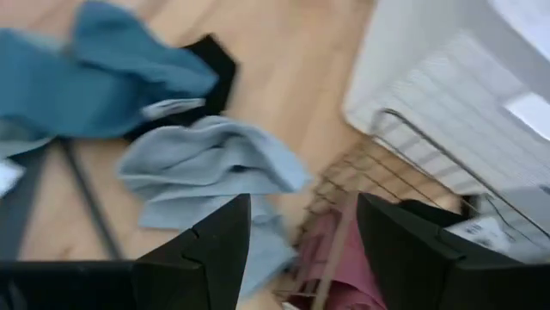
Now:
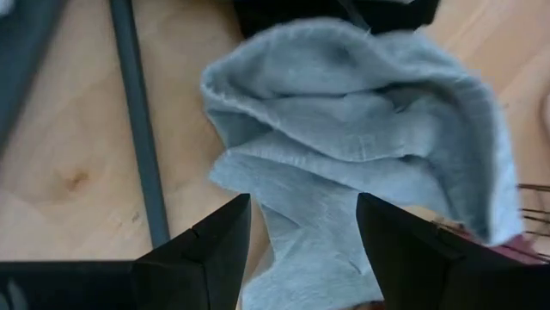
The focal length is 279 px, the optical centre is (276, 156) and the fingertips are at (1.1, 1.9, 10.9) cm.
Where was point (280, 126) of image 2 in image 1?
[172, 180]
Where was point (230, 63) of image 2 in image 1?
[129, 161]
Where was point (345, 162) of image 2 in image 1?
[210, 184]
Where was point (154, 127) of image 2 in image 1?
[103, 210]
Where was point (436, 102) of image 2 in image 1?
[236, 138]
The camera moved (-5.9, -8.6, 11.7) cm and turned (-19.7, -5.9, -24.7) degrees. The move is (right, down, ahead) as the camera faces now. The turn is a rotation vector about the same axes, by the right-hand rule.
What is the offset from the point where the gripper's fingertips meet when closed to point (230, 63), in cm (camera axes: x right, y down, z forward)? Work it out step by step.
In image 1: (129, 161)
Lens distortion: small
Corrected for the turn = (129, 161) rotated by (19.7, 5.9, 24.7) degrees = (185, 6)
Disparity in y = 6 - 63 = -57 px
Pixels from centre = 6 - 156 = -150 px
Depth = (focal length * move down - pixels from centre * move ahead) / disparity = (279 * (-8.6) - (-150) * 11.7) / (-57) = (-2399.4 - (-1755)) / (-57) = -644.4 / (-57) = 11.3 cm
Right of the camera = (x - centre x) * depth / focal length = (230 - 276) * 11.3 / 279 = -1.9 cm
Down from the camera = (y - centre y) * depth / focal length = (63 - 156) * 11.3 / 279 = -3.8 cm
Offset = (right, down, depth) - fingertips = (-1.9, -3.8, 11.3) - (1.1, 1.9, 10.9) = (-3.0, -5.7, 0.4) cm
Between the fingers? no
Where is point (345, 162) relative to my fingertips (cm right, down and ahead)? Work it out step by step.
In image 1: (210, 184)
Lens distortion: small
Corrected for the turn = (210, 184) rotated by (19.7, 5.9, 24.7) degrees = (252, 65)
Disparity in y = 65 - 162 = -97 px
Pixels from centre = 65 - 156 = -91 px
Depth = (focal length * move down - pixels from centre * move ahead) / disparity = (279 * (-8.6) - (-91) * 11.7) / (-97) = (-2399.4 - (-1064.7)) / (-97) = -1334.7 / (-97) = 13.8 cm
Right of the camera = (x - centre x) * depth / focal length = (345 - 276) * 13.8 / 279 = 3.4 cm
Down from the camera = (y - centre y) * depth / focal length = (162 - 156) * 13.8 / 279 = 0.3 cm
Offset = (right, down, depth) - fingertips = (3.4, 0.3, 13.8) - (1.1, 1.9, 10.9) = (2.3, -1.6, 2.9) cm
Between the fingers? no
